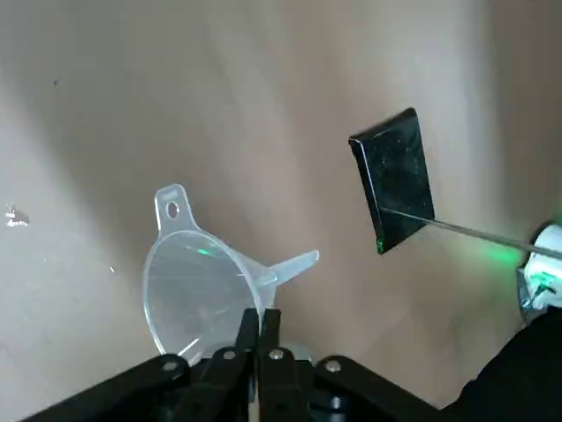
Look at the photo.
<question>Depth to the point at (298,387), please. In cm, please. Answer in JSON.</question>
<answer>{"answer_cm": 8.5}</answer>
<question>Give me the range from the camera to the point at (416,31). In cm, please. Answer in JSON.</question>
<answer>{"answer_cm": 52.9}</answer>
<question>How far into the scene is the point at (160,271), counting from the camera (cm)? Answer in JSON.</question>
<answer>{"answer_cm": 20.7}</answer>
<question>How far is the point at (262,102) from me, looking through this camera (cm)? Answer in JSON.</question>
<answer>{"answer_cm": 43.8}</answer>
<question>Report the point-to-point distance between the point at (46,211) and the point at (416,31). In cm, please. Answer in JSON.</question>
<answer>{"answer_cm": 56.0}</answer>
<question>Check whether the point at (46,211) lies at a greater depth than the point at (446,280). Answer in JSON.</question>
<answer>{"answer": false}</answer>
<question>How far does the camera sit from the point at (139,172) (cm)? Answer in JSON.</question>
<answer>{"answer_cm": 38.8}</answer>
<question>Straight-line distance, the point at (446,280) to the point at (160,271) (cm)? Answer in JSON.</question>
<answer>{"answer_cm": 64.3}</answer>
